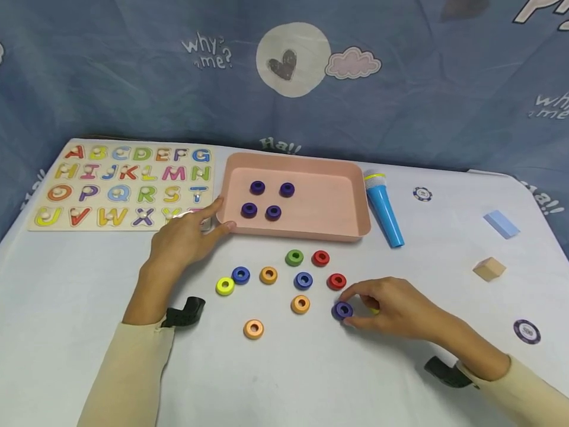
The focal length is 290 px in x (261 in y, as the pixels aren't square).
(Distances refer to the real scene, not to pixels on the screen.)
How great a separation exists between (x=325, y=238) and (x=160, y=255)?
28.7 centimetres

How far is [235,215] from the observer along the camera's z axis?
519 millimetres

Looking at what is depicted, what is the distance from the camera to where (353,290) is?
42.5 centimetres

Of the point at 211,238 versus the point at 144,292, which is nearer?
the point at 144,292

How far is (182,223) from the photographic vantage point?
1.333 feet

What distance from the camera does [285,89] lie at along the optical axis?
52.4 cm

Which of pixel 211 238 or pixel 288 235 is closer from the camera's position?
pixel 211 238

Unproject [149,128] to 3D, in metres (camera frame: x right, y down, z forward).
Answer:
(-0.297, -0.207, 0.616)

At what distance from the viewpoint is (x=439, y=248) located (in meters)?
0.542

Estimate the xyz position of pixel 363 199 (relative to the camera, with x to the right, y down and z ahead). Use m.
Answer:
(0.157, -0.030, 0.581)

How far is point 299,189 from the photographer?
0.575 metres

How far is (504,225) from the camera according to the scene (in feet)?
1.887

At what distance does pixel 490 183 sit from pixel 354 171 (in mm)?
308

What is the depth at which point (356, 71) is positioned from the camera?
50.7 centimetres

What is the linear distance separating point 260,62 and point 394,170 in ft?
1.238

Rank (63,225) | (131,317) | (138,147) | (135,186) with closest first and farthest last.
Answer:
(131,317) < (63,225) < (135,186) < (138,147)

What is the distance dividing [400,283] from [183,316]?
291mm

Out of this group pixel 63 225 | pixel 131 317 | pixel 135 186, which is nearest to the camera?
pixel 131 317

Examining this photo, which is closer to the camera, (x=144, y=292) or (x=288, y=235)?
(x=144, y=292)

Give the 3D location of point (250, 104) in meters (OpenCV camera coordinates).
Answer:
(-0.066, -0.238, 0.562)

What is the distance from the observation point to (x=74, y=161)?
1.760 ft

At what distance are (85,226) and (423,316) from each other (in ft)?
1.746

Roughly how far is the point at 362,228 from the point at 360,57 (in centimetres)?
32.8
